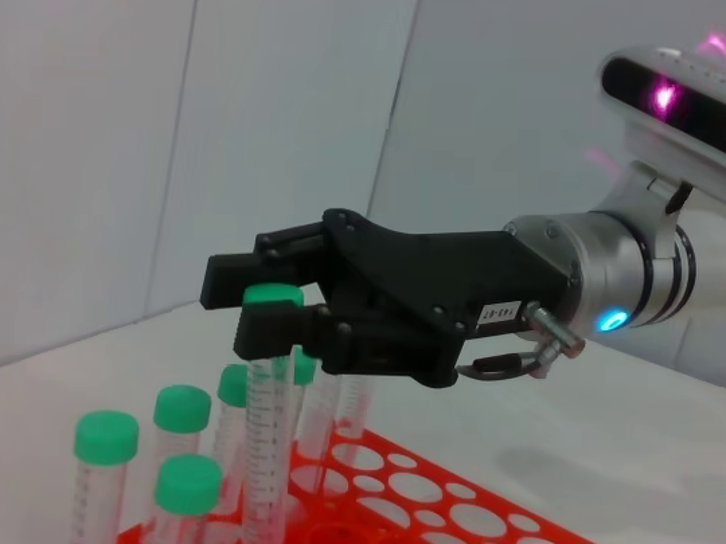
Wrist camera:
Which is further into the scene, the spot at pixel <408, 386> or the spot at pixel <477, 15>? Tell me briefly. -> The farther one is the spot at pixel <477, 15>.
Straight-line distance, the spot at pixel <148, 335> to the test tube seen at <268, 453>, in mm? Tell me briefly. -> About 385 millimeters, straight-line.
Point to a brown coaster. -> I can't spot any brown coaster.
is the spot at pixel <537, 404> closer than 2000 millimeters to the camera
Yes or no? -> yes
